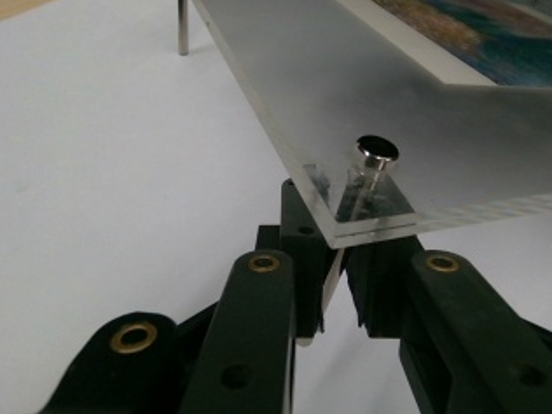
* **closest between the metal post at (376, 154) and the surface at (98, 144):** The metal post at (376, 154).
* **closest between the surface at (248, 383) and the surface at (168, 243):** The surface at (248, 383).
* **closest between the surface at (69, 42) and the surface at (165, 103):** The surface at (165, 103).
